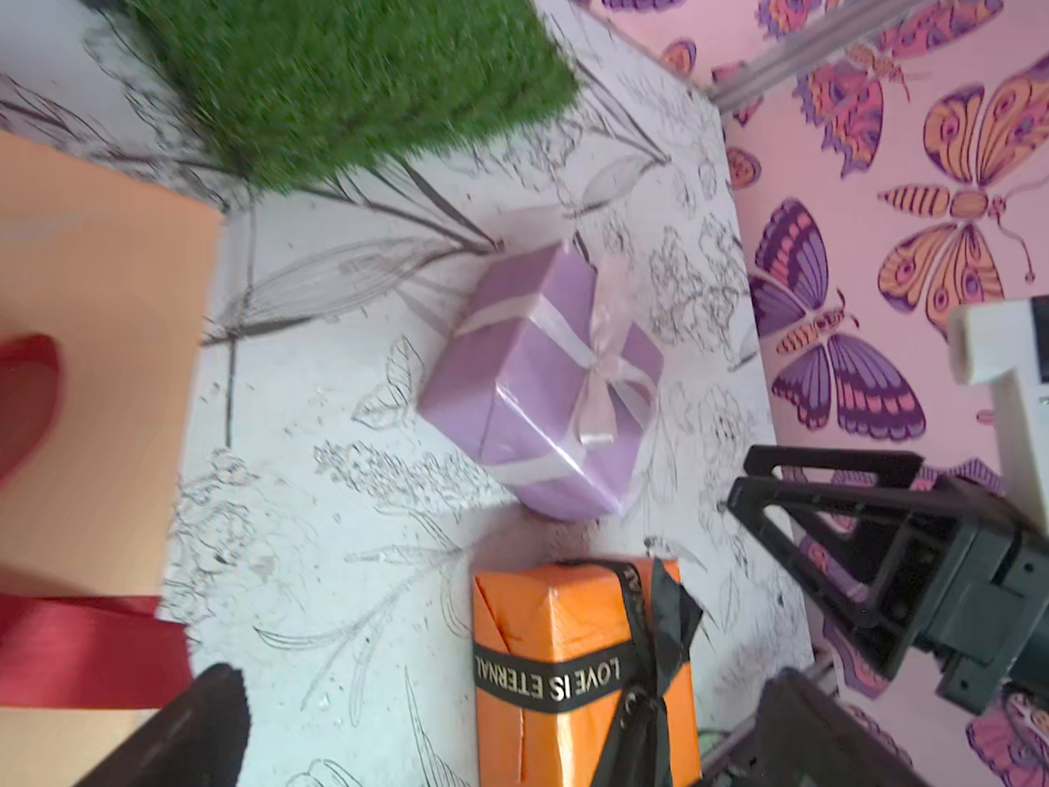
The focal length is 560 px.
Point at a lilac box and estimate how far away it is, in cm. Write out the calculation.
Location: (531, 376)
Edge pixels: (512, 492), (580, 254)
Size in the image = √((580 - 512)² + (492 - 254)²) = 248 px
Actual size ≈ 16.0 cm
Depth = focal length · actual size / size in the image = 560 · 16.0 / 248 = 36.1 cm
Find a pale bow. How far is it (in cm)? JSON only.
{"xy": [600, 376], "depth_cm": 37.1}
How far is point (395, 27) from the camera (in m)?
0.374
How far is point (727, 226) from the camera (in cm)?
75.0
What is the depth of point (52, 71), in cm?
26.6
